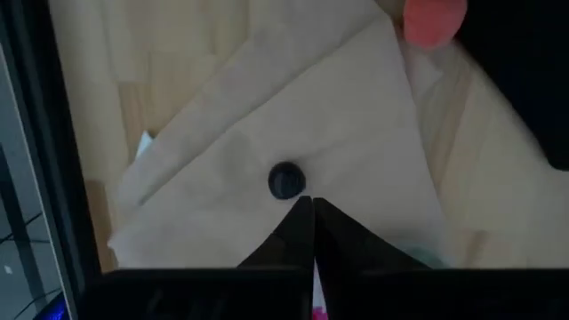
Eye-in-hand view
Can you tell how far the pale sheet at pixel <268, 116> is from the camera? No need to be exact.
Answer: About 19 cm.
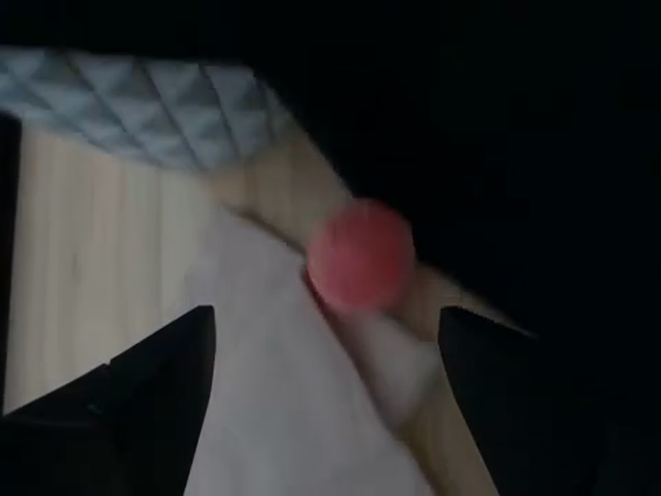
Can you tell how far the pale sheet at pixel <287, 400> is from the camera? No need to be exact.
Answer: About 15 cm.
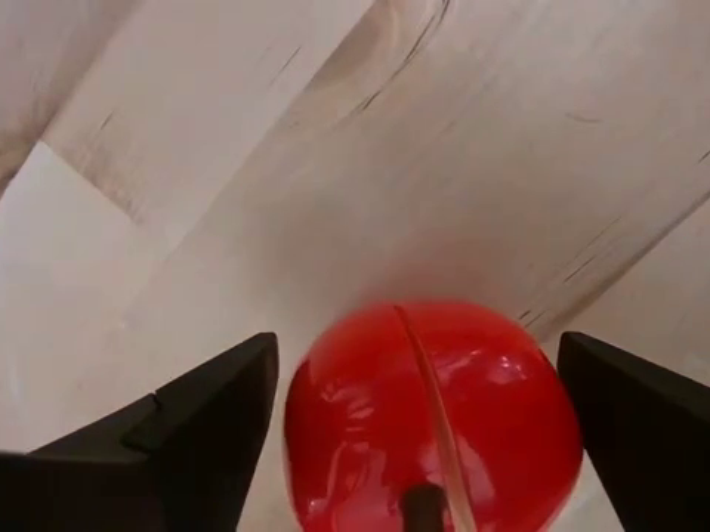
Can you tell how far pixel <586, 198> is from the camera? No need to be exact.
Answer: About 12 cm.
